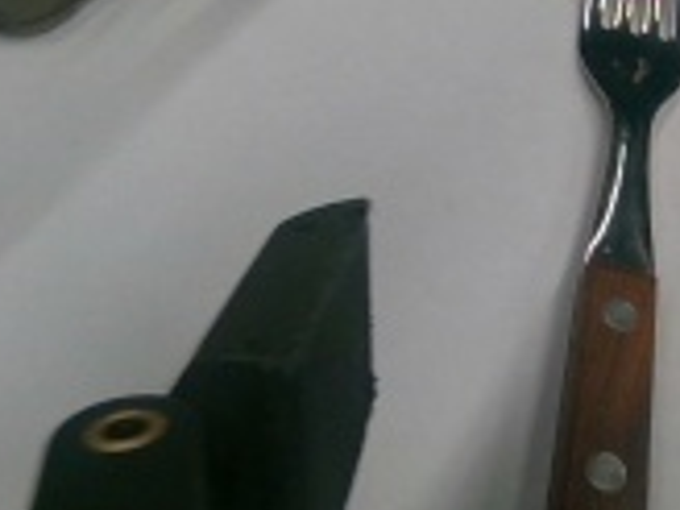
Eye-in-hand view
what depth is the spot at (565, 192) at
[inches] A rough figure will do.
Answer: 7
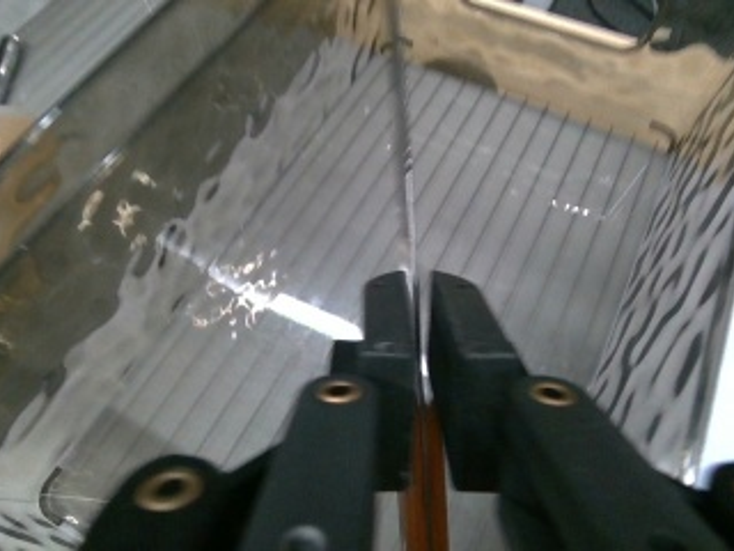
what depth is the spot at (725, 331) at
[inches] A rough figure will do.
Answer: 4
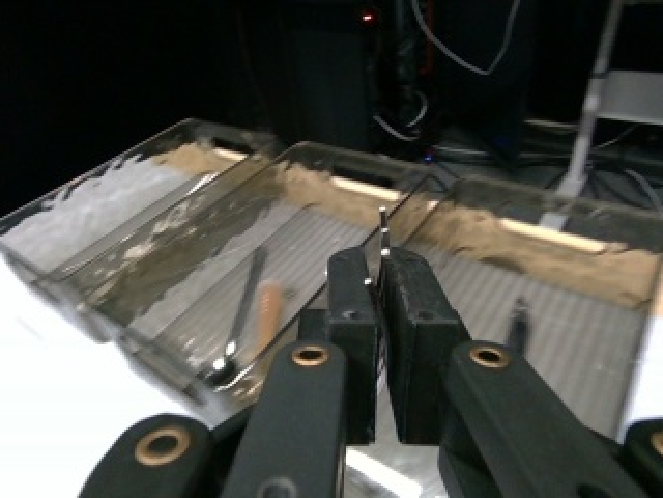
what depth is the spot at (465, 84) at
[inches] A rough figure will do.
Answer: 64
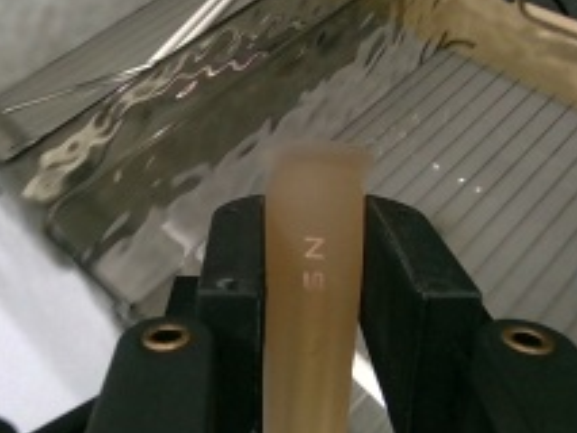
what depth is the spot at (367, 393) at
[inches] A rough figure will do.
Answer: 9
